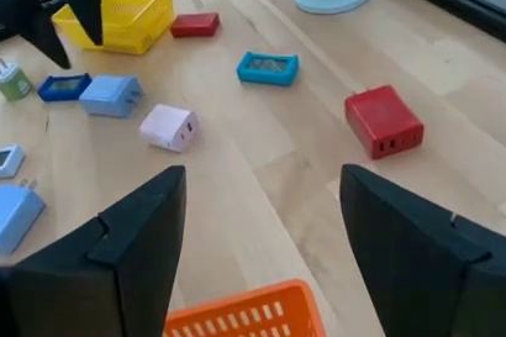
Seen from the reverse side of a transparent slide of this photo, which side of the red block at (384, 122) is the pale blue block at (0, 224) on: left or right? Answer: Right
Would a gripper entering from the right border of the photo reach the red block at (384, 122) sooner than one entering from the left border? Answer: Yes
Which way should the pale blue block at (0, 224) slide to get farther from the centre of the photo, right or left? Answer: Left
